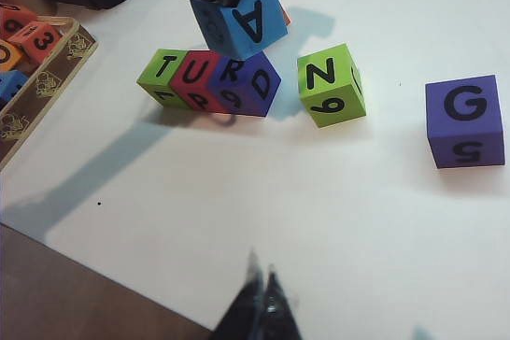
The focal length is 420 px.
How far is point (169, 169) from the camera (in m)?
0.46
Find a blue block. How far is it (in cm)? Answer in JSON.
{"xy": [240, 31], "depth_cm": 32.8}
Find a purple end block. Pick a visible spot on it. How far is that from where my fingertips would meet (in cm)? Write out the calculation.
Where the fingertips would meet: pixel (263, 279), depth ≈ 9.6 cm
Purple end block: pixel (464, 130), depth ≈ 30.2 cm
Ahead = object depth - fingertip depth = 30.2 - 9.6 = 20.6 cm
Right of the fingertips ≈ 12.3 cm
Down from the fingertips ≈ -2.6 cm
Total distance = √(ahead² + right² + down²) = √(20.6² + 12.3² + (-2.6)²) = 24.1 cm
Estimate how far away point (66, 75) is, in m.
0.64
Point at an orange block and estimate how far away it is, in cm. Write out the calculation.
Location: (37, 36)
Edges: (24, 51), (50, 24)
Size in the image = √((50 - 24)² + (51 - 24)²) = 37 px
Real size ≈ 5.7 cm
Depth = focal length · real size / size in the image = 420 · 5.7 / 37 = 64.7 cm
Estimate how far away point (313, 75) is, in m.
0.39
